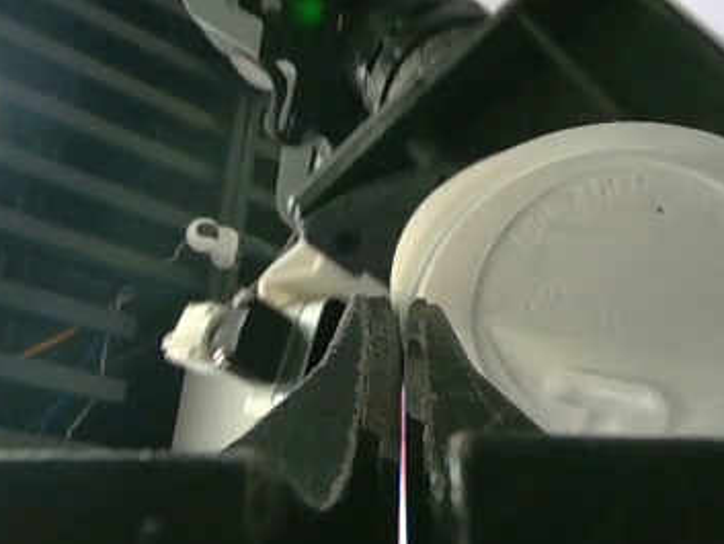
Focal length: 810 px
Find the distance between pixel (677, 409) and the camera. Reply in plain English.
The distance between the lens and pixel (677, 409) is 0.15 meters.
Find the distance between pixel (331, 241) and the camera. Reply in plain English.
The distance between the lens and pixel (331, 241) is 0.21 meters.
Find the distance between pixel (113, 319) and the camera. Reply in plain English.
The distance between the lens and pixel (113, 319) is 3.23 meters.
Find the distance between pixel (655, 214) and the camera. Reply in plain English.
The distance between the lens and pixel (655, 214) is 0.15 meters.
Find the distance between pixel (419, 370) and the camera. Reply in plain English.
The distance between the lens and pixel (419, 370) is 0.11 meters.
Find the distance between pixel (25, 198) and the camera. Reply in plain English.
The distance between the lens and pixel (25, 198) is 3.16 meters.
